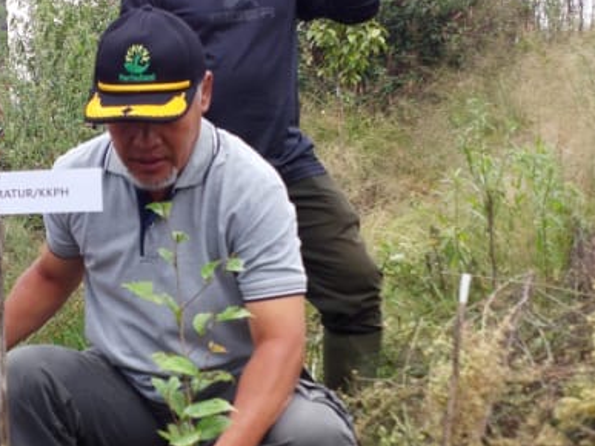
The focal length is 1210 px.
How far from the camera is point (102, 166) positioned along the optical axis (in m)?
3.15

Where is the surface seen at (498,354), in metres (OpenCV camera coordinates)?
(0.45, 0.31, 2.92)

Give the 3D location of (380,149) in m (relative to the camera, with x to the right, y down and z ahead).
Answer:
(0.58, -0.53, 9.30)

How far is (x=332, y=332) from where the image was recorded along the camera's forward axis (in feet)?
12.3

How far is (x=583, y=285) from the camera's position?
4354 mm

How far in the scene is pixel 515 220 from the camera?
5.25 meters

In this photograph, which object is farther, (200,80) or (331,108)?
(331,108)

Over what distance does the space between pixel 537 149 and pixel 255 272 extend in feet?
8.21

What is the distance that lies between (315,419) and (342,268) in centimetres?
80

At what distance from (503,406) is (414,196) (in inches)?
169

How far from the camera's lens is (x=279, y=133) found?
369 centimetres

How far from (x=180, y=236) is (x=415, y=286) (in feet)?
7.75

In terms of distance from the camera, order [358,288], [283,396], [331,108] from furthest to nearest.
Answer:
[331,108], [358,288], [283,396]

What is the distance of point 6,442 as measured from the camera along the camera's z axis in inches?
91.0

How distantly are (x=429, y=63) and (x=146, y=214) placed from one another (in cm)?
873

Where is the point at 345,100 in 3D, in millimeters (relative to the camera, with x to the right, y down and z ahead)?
(355, -981, 10153)

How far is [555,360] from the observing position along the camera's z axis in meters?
3.45

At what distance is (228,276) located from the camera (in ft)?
9.91

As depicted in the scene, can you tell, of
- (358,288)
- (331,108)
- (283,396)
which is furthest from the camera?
(331,108)

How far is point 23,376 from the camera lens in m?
2.98

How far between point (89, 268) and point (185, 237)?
0.48 meters

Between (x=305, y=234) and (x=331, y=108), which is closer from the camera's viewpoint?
(x=305, y=234)

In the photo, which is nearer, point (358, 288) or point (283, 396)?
point (283, 396)
